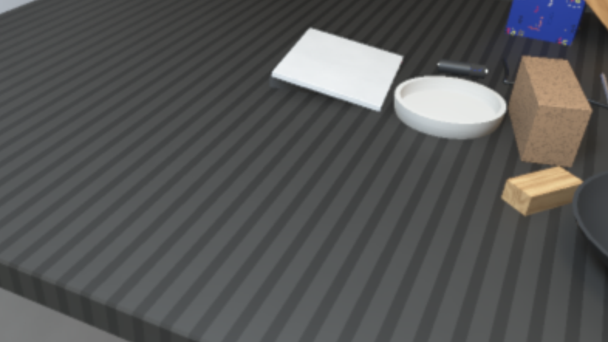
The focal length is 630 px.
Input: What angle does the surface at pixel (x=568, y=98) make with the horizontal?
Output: about 0°
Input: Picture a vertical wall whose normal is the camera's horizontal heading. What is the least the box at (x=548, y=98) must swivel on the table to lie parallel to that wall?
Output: about 82°
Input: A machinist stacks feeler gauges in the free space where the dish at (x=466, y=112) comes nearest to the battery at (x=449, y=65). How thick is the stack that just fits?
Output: about 47mm
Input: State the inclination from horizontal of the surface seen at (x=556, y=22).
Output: about 90°
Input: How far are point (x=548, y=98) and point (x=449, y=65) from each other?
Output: about 181mm
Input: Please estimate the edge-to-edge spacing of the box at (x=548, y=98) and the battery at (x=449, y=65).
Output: about 66mm
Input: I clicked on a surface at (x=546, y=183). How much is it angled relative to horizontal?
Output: about 1°
